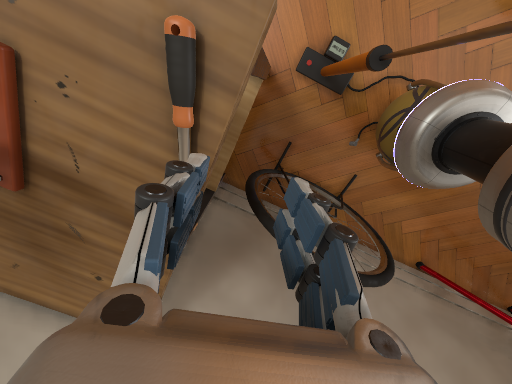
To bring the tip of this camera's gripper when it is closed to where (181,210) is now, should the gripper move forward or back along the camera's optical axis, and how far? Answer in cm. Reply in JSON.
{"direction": "back", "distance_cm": 5.0}

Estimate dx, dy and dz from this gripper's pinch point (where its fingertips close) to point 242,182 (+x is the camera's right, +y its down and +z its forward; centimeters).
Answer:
(-7.0, -6.6, 109.9)

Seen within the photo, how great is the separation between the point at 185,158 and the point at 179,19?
138mm

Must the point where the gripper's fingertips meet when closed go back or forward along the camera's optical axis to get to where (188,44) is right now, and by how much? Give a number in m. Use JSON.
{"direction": "forward", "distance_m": 0.061}

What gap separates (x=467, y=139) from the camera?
1.940 ft

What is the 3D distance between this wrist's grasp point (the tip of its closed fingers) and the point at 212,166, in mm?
166

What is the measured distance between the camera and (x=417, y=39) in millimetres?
881

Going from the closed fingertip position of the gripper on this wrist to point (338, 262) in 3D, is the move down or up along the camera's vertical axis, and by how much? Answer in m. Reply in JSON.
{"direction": "down", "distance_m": 0.017}

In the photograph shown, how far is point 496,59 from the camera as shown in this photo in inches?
34.93

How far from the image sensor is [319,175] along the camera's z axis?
1185mm

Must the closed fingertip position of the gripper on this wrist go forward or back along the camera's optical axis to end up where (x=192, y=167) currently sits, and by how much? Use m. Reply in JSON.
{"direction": "back", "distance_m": 0.026}

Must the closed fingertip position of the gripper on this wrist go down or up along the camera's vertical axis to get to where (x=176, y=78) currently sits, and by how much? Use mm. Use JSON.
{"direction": "up", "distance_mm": 128}

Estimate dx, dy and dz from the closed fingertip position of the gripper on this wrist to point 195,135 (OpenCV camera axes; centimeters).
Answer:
(-6.8, -8.1, 12.2)

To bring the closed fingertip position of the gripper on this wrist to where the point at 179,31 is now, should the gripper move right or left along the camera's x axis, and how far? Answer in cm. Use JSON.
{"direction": "left", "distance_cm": 7.0}

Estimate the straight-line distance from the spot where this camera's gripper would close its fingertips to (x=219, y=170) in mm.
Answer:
838

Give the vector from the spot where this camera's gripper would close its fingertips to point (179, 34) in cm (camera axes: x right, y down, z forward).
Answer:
(-6.4, -16.0, 5.5)

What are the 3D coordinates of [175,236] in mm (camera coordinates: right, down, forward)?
(-41, 23, 110)

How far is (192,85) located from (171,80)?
0.069ft

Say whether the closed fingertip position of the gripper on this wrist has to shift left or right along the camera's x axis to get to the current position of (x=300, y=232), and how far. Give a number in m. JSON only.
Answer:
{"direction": "right", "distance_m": 0.034}
